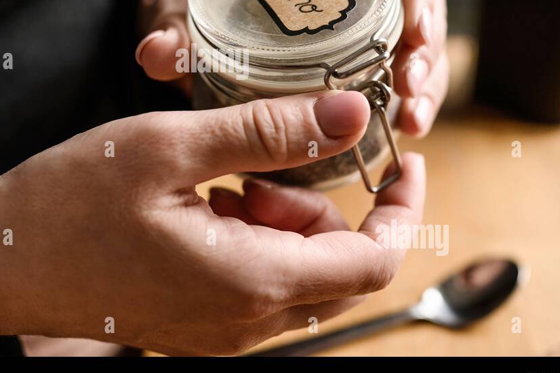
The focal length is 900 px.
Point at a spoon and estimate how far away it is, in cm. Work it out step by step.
Pixel: (432, 308)
Edges: (249, 355), (521, 276)
Size in pixels = √((521 - 249)² + (355 - 276)²) = 283 px
Actual size ≈ 11.6 cm
Depth = focal length × actual size / size in pixels = 900 × 11.6 / 283 = 36.9 cm
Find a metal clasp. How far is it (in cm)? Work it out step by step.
Pixel: (374, 103)
Edges: (362, 48), (385, 187)
Size in pixels = √((385 - 362)² + (187 - 48)²) = 141 px
Actual size ≈ 4.7 cm
Depth = focal length × actual size / size in pixels = 900 × 4.7 / 141 = 30.0 cm
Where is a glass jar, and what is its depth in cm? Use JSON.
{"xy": [301, 34], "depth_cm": 29.6}
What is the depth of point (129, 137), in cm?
27.8
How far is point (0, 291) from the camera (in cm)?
28.8
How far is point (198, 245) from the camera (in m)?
0.275
